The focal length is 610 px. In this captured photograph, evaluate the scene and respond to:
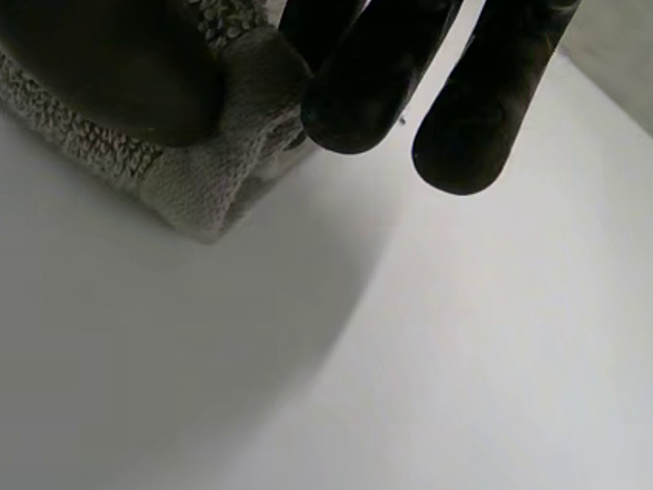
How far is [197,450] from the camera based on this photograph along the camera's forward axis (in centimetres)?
14.5

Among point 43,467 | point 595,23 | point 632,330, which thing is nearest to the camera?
point 43,467

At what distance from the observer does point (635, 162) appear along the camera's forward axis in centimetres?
50.0

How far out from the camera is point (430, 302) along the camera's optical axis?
230mm

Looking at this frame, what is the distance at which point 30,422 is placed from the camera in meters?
0.123

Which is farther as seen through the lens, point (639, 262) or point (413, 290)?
point (639, 262)

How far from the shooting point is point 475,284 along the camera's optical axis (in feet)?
0.834

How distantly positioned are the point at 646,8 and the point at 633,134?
0.114 meters

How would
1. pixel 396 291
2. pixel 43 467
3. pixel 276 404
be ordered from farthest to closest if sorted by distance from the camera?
pixel 396 291, pixel 276 404, pixel 43 467

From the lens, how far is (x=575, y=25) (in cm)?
57.2

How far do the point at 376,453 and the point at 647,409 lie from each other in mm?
175

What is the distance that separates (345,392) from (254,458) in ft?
0.128

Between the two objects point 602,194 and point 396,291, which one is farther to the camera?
point 602,194

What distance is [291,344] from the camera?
178 millimetres

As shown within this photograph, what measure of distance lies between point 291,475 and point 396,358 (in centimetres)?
5.9

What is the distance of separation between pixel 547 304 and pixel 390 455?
0.432ft

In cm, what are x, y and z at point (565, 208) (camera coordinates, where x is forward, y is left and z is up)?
(35.4, -13.4, 2.1)

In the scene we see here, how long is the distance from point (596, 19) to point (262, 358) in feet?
1.750

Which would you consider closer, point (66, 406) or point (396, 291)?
point (66, 406)

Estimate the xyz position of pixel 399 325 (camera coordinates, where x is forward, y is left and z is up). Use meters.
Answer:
(0.214, -0.025, -0.027)

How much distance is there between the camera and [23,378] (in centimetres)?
12.6

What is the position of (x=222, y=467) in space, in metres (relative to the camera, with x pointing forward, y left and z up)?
(0.147, 0.025, -0.053)

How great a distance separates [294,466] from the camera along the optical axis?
161mm
